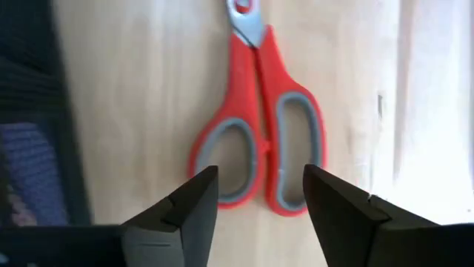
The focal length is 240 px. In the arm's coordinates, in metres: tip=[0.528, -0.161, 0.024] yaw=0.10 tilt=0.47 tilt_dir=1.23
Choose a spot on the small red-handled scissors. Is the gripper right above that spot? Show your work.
Small red-handled scissors: pixel (258, 141)
Where the gripper would land: (254, 171)
Error right in the picture ~ 0.002 m
Error up in the picture ~ 0.015 m
Picture right, in the arm's axes = (cos(yaw), sin(yaw)) = (cos(0.10), sin(0.10)) = (0.995, 0.100)
Picture up, in the arm's axes = (-sin(yaw), cos(yaw)) = (-0.100, 0.995)
Move = error right * picture right + error up * picture up = 0.002 * (0.995, 0.100) + 0.015 * (-0.100, 0.995) = (0.000, 0.015) m
New position = tip + move = (0.528, -0.161) + (0.000, 0.015) = (0.528, -0.146) m
Distance to move = sqrt(0.000**2 + 0.015**2) = 0.015 m
Lined up (within 0.02 m)? 0.015 < 0.02, so yes
